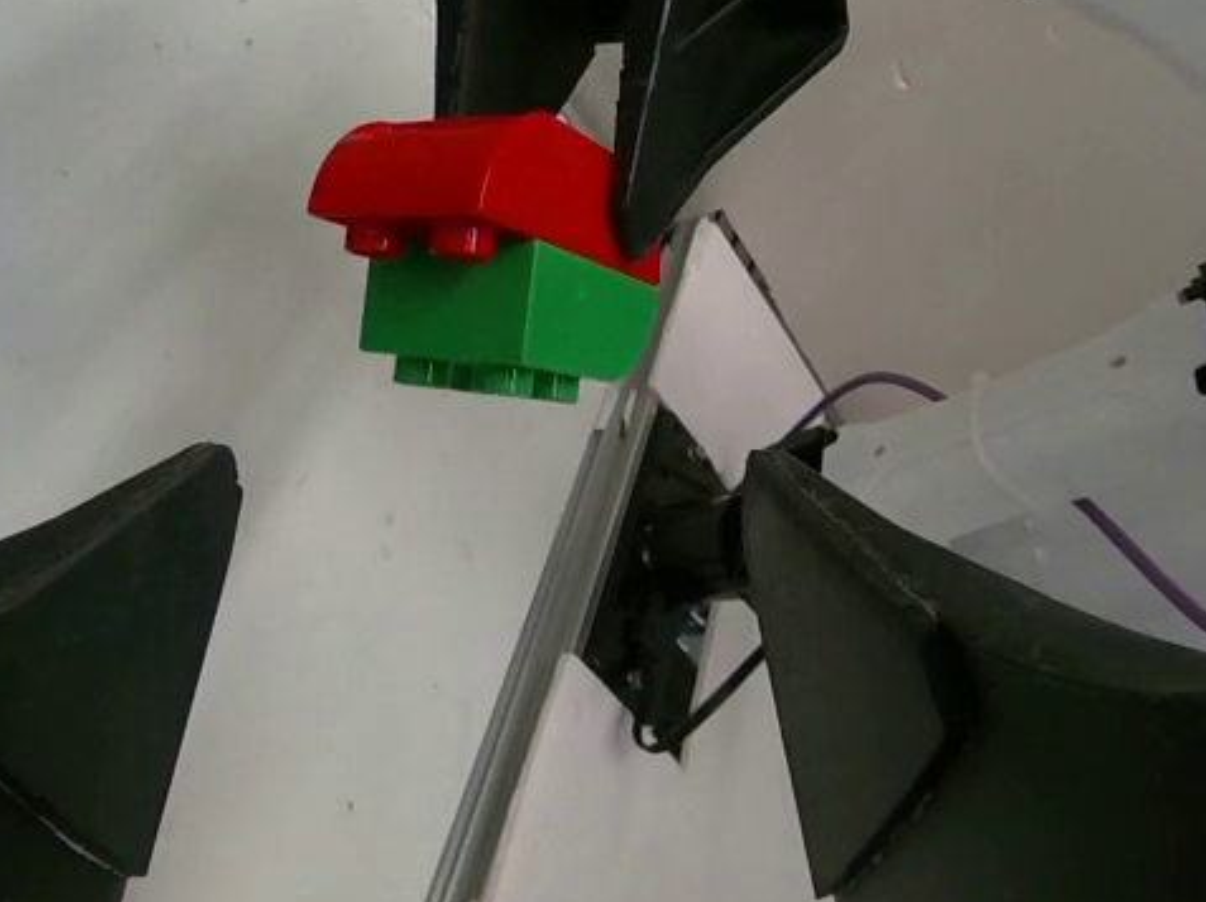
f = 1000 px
Q1. For a two-finger grasp, how wide is the green brick located at (542, 312) (millimetres)? Number only.
A1. 22

Q2. How far is the green brick located at (542, 312) to the red lego located at (463, 183) (millimetres)? Number only.
A2. 22

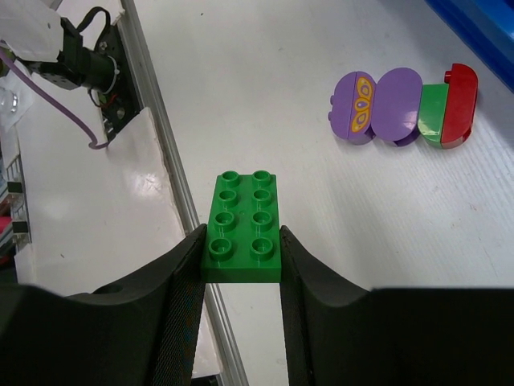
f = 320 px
Q3. For a two-finger grasp, how wide is the purple oval lego located at (398, 88) (millimetres)? Number only.
A3. 37

Q4. How far is the purple oval lego located at (398, 88) to the green brick located at (242, 252) (millimetres)? Number only.
A4. 224

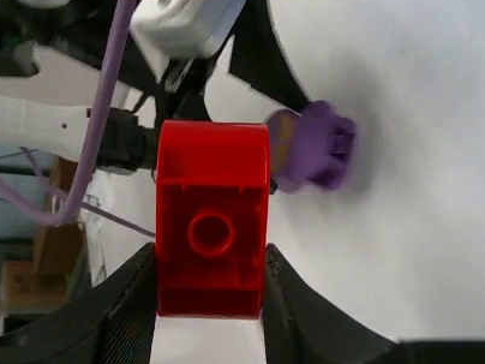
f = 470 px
Q5. For a two-finger grasp, how wide is the red lego located at (211, 163) (millimetres)? Number only.
A5. 31

